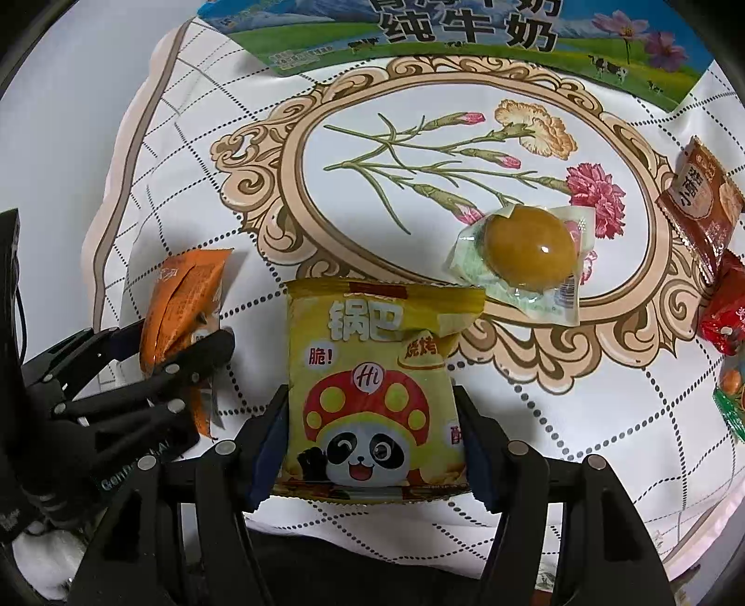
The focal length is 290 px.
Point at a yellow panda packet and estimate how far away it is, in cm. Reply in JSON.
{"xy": [373, 417], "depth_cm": 8.6}
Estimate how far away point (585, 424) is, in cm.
11.3
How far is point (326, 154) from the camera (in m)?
0.162
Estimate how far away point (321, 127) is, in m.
0.166
